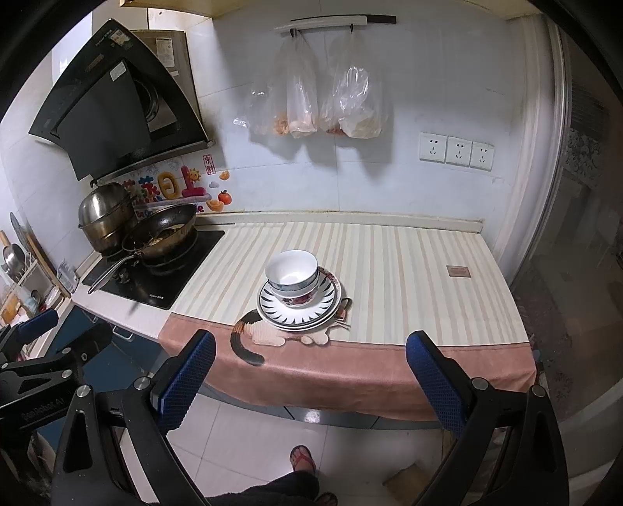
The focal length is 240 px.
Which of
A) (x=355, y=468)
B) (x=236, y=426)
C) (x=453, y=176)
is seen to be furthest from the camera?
(x=236, y=426)

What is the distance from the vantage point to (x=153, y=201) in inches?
39.54

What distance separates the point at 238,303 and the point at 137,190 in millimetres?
921

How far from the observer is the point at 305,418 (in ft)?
3.089

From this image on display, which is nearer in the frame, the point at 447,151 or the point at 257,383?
the point at 257,383

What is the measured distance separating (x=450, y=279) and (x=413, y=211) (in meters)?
0.299

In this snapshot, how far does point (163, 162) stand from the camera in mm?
844

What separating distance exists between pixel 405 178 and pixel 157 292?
92.5 centimetres

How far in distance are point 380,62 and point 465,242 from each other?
66.7 centimetres

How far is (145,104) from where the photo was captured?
525 mm

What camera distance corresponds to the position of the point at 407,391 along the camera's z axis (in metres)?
0.441

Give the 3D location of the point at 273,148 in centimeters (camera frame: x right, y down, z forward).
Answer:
(-13.1, -39.6, 75.7)

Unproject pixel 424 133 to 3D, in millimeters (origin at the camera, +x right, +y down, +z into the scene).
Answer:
(355, -407, 614)

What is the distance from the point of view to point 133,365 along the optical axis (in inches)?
44.35

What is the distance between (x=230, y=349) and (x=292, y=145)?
2.135 ft

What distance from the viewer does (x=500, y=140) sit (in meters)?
0.535

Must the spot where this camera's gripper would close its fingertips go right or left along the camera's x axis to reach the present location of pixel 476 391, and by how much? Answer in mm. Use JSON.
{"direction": "right", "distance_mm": 60}

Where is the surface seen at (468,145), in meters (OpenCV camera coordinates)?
(0.513, -0.385, 0.592)

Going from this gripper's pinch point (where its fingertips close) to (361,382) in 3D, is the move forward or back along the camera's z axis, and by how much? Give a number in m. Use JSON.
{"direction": "forward", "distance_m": 0.323}

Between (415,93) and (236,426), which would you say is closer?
(415,93)

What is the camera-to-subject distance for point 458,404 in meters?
0.062

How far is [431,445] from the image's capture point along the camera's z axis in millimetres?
837

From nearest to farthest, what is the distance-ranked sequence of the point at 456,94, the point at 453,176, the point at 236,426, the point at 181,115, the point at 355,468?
1. the point at 456,94
2. the point at 181,115
3. the point at 453,176
4. the point at 355,468
5. the point at 236,426

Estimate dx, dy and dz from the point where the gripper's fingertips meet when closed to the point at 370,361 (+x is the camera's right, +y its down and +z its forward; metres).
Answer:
(0.127, 0.174, 0.351)

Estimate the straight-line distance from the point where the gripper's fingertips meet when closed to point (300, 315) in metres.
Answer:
0.442

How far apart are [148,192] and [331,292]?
103.8cm

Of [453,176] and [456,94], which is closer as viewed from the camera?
[456,94]
